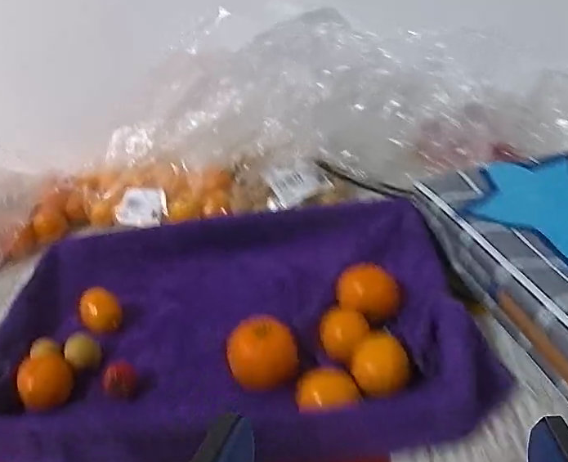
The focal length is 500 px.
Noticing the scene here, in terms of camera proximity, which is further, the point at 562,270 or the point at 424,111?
the point at 424,111

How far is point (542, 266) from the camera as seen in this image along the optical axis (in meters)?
0.288

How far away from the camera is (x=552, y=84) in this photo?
486 millimetres

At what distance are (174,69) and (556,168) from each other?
1.300ft

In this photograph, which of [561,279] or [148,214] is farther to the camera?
[148,214]

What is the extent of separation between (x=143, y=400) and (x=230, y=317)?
0.289 feet

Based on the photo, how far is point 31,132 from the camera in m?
0.567

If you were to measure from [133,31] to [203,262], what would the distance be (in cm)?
27.9

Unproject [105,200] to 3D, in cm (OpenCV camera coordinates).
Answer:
(-19.2, -3.5, 51.4)

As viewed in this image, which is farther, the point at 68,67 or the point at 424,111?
the point at 68,67

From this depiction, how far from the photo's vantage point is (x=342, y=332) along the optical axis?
295 millimetres

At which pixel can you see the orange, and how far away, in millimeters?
(368, 289), 314 millimeters

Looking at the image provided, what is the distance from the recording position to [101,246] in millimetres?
428

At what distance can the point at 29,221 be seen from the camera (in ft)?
1.615

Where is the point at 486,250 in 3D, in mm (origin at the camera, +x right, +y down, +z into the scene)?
(129, 11, 304)

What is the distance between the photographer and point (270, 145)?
48.9 cm

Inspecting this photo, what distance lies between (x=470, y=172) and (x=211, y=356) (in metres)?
0.244

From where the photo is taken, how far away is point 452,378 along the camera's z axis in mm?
246
